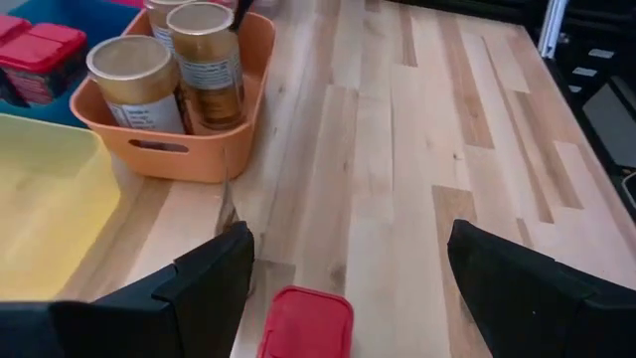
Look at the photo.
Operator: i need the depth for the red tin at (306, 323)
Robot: The red tin at (306, 323) sits about 17.7cm away.
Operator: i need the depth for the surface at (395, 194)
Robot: The surface at (395, 194) sits about 34.3cm away.
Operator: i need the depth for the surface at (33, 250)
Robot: The surface at (33, 250) sits about 21.2cm away.
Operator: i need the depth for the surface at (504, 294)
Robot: The surface at (504, 294) sits about 7.7cm away.
